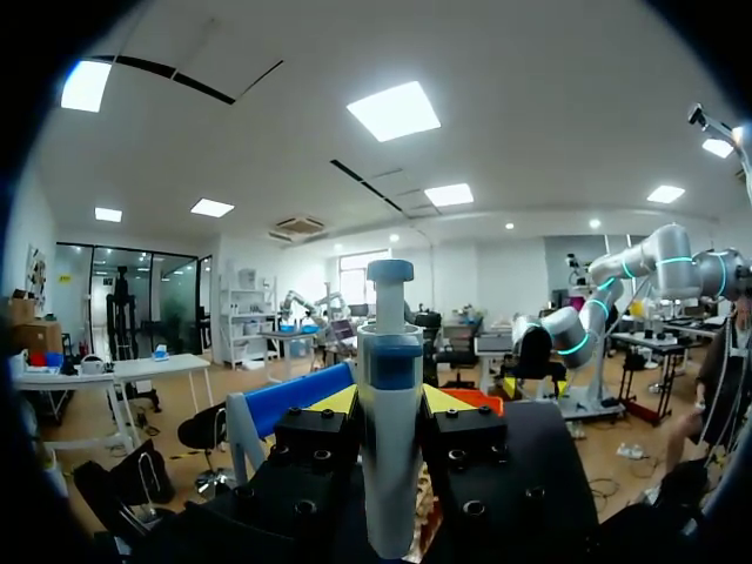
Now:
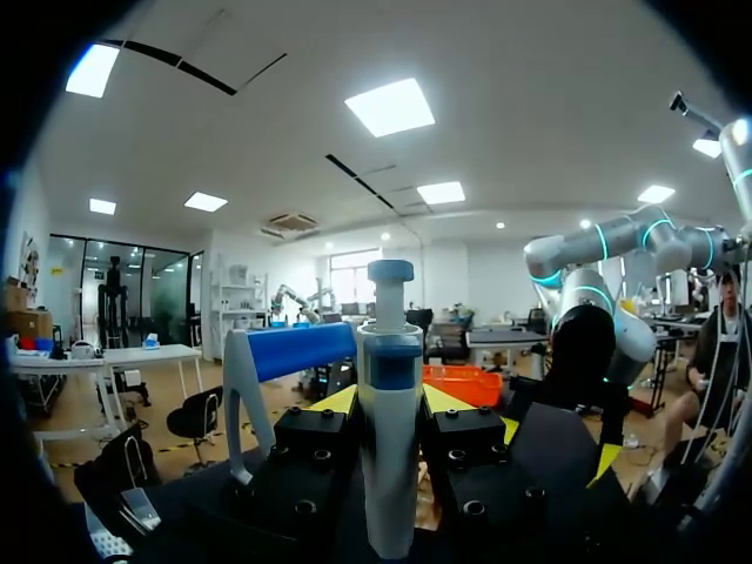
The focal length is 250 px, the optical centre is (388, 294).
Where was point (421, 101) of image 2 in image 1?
[425, 105]
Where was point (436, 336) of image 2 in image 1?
[445, 339]
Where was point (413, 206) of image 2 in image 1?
[421, 208]
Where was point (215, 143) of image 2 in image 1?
[218, 152]
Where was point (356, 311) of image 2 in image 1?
[366, 313]
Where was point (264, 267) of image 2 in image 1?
[273, 270]
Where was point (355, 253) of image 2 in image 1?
[364, 254]
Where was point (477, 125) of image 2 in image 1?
[484, 127]
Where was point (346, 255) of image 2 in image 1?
[355, 256]
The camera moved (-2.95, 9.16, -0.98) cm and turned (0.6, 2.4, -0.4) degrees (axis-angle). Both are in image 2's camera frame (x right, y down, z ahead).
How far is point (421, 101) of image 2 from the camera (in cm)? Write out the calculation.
Same point in image 1: (425, 105)
Lens distortion: too large to triangulate
Depth by eye ≈ 149.7 cm
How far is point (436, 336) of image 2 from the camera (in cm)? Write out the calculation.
Same point in image 1: (445, 339)
Lens distortion: small
With the camera's turn undone = (445, 339) rotated by (-0.6, -2.4, 0.4) degrees = (434, 342)
Shift in y = 342 − 336 = 6 px, too small to triangulate
Depth by eye ≈ 398.0 cm
